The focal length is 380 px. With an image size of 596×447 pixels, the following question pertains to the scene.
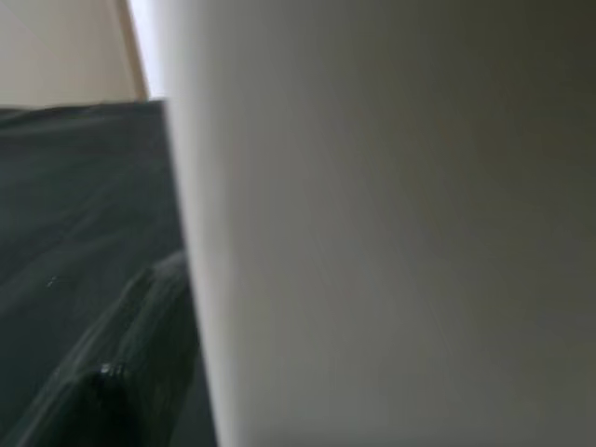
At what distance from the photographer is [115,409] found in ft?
0.187

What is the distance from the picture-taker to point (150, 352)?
6.1cm

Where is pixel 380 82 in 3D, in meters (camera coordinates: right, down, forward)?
(0.011, -0.018, 0.050)

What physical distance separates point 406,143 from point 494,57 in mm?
14

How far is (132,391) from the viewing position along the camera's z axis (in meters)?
0.058

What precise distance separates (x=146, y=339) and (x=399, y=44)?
0.191 ft

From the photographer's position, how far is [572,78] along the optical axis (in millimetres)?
43

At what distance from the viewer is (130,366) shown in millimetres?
58

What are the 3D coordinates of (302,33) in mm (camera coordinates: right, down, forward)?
(1, -25, 51)

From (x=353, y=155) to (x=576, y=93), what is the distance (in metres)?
0.027

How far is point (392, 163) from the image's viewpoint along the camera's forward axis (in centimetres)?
5.2

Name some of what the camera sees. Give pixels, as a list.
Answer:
- broad white panel [392, 215]
- pale wall [66, 47]

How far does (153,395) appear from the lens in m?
0.062

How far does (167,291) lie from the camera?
6.8 cm
